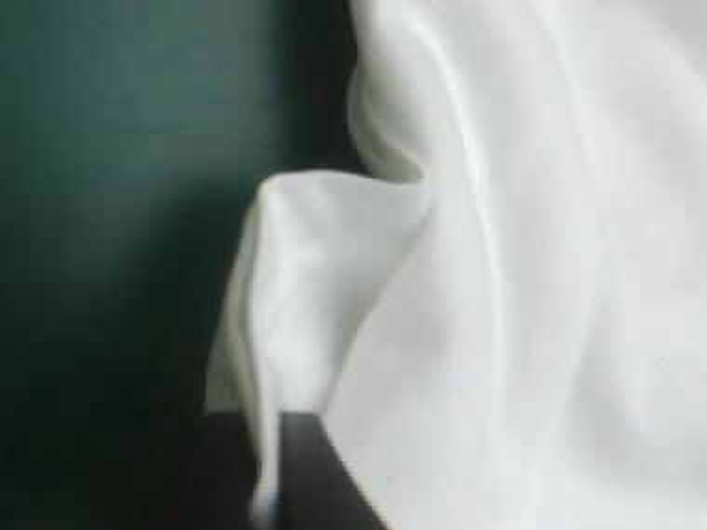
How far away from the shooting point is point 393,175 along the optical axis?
162mm

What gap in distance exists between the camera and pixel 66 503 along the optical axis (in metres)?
0.157

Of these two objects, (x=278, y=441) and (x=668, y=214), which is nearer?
(x=278, y=441)

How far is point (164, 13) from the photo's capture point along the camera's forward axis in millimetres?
159

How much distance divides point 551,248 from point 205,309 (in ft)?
0.209

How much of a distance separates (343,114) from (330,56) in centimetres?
1.1

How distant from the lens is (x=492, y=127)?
164mm

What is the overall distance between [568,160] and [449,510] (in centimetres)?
6.7

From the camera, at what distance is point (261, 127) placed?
0.167m

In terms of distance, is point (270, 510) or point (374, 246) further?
point (374, 246)

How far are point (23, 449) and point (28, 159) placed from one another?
5.0cm

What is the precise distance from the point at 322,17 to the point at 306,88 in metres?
0.014

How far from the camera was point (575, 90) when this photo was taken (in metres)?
0.180

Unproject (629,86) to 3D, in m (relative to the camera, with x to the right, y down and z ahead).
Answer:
(0.053, -0.035, 0.185)

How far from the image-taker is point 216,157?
16.4 centimetres

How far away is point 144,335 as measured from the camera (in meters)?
0.161

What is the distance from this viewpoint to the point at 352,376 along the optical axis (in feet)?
0.512

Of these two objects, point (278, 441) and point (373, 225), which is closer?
point (278, 441)

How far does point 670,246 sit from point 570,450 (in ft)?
0.150

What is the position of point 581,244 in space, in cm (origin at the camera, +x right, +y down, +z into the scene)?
(4.2, -0.4, 17.5)

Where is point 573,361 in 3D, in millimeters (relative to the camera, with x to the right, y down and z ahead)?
(41, 18, 178)
